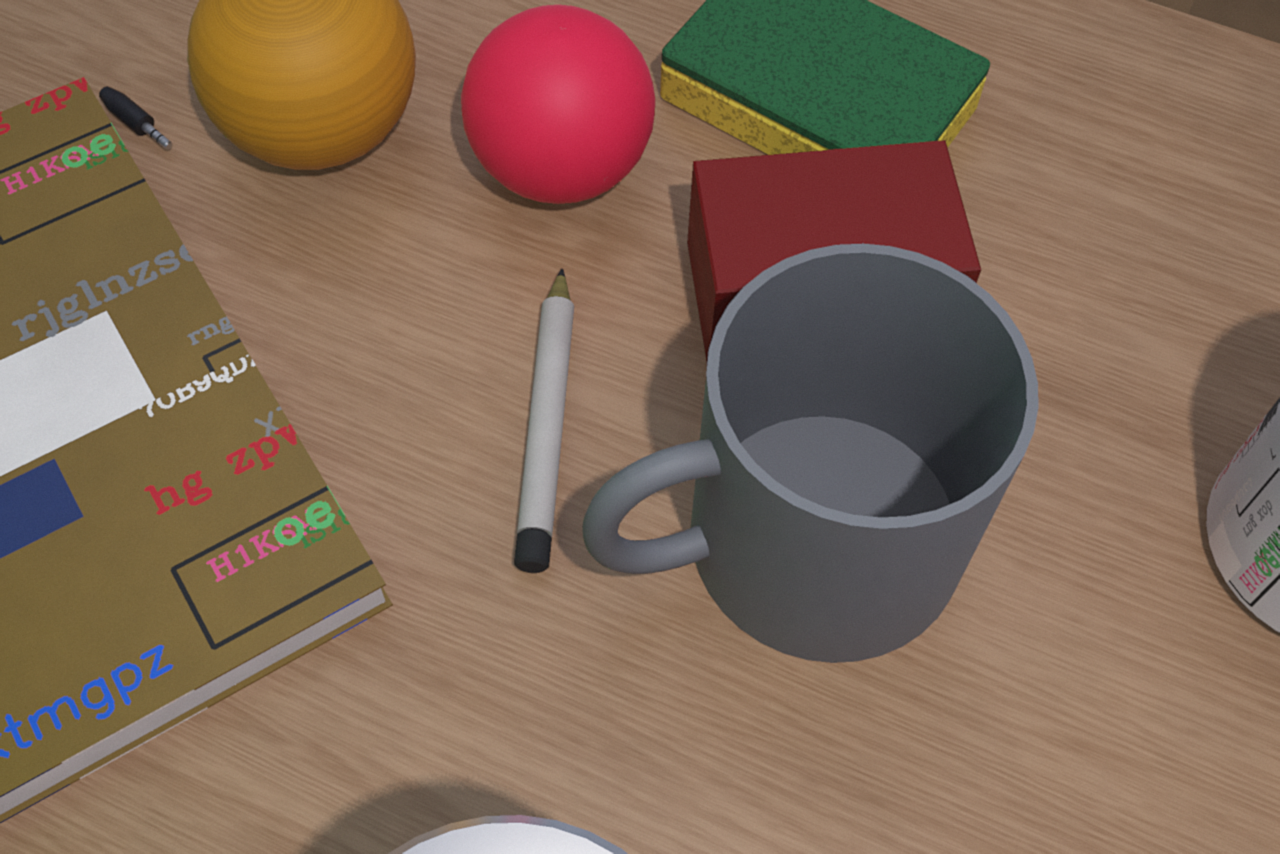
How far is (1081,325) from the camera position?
1.673ft

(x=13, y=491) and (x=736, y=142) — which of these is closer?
(x=13, y=491)

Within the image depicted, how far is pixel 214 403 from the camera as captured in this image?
1.543 ft

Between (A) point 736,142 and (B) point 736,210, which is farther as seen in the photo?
(A) point 736,142

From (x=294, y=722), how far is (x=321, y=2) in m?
0.230

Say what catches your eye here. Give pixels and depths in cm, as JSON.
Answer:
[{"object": "ball", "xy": [558, 104], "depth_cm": 47.8}, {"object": "mug", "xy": [846, 430], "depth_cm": 48.4}]

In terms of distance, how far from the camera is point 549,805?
426mm

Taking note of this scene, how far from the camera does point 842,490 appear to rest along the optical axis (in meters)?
0.473

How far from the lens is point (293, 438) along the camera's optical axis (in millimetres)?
465

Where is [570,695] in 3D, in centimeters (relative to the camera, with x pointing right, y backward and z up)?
(-2.1, -44.3, -8.0)

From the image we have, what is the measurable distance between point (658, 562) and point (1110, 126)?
0.257 meters

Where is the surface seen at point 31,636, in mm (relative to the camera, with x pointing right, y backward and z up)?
(-177, -431, -61)

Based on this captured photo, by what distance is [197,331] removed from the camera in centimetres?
48.3

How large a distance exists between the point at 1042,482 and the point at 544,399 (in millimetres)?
163

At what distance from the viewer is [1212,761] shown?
43.6 centimetres

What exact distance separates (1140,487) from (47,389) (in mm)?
352

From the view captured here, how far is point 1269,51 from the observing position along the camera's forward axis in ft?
1.880
